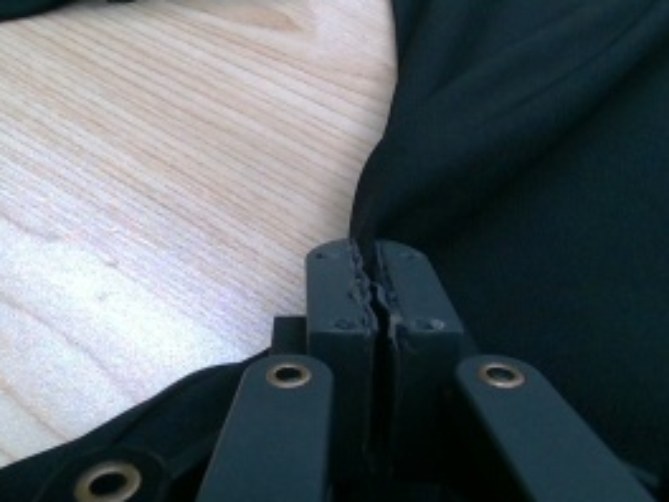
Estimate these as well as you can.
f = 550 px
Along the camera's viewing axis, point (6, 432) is 9.2 cm out.
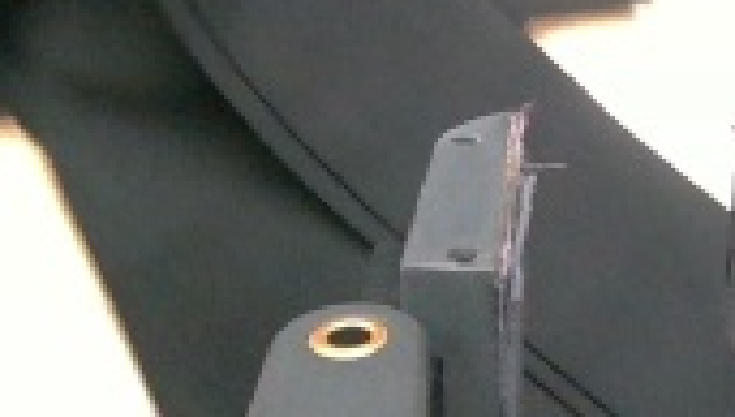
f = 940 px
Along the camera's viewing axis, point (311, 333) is 7.7 cm out.
